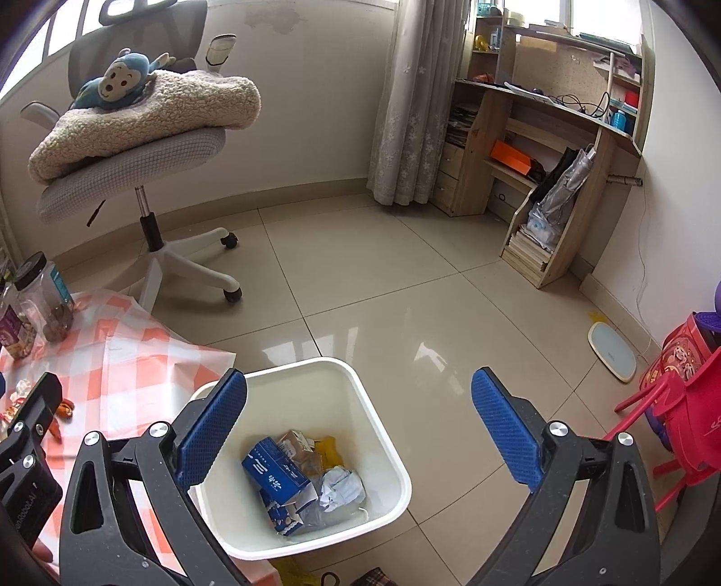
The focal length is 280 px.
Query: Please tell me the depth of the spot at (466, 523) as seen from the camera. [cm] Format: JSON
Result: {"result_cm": 39}
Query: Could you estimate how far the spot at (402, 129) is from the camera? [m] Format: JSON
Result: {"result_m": 1.02}
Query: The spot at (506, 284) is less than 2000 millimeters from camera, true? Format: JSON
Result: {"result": true}
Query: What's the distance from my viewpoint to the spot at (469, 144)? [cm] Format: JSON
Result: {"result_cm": 110}
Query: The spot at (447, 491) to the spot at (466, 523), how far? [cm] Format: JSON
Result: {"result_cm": 9}
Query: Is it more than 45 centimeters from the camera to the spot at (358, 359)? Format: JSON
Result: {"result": true}
